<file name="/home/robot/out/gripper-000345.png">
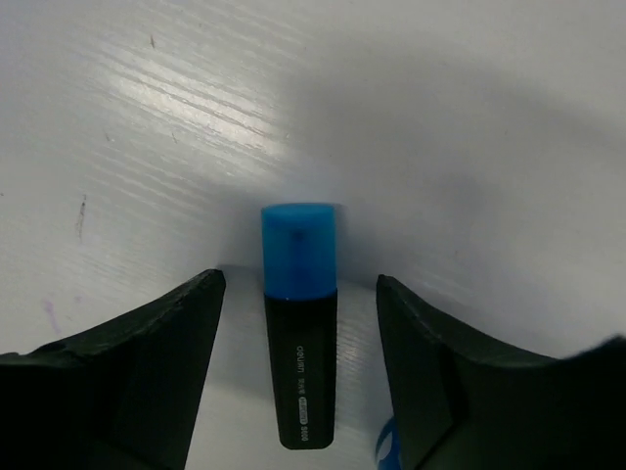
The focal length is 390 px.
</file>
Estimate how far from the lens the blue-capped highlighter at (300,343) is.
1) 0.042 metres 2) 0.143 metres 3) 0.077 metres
2
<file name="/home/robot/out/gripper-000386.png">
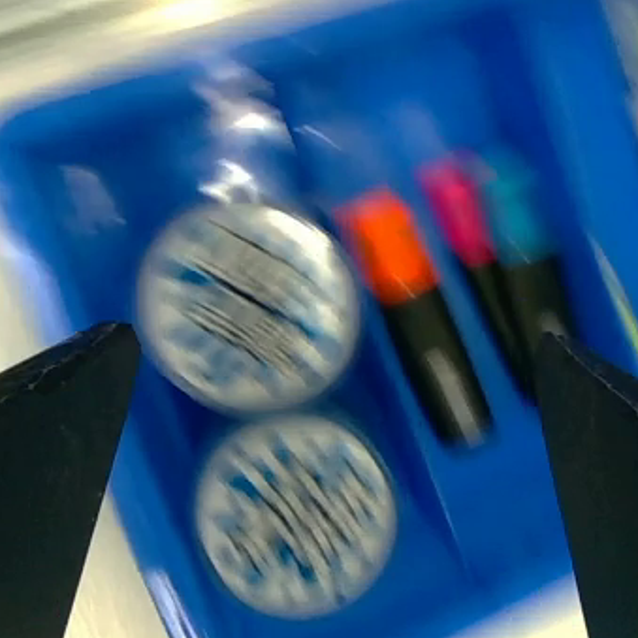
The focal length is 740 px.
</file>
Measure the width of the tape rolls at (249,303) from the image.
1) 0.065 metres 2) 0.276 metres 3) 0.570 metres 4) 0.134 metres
1
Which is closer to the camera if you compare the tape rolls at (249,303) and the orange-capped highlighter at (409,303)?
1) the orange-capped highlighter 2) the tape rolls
2
